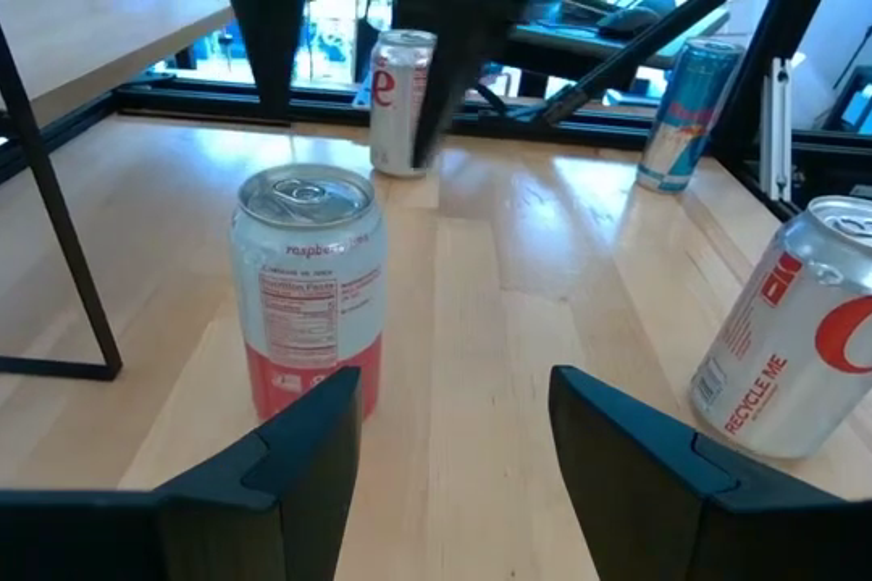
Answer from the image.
**Question:** how far forward must the claw go to be level with the pink-and-white can at (x=307, y=291)
In cm, please. Tell me briefly.
**Answer:** 8.9 centimetres in the pointing direction.

**Question:** What left-right shift would put the TCP in line with the pink-and-white can at (x=307, y=291), in cm? Tell me briefly.
**Answer:** 4.7 centimetres left, more or less.

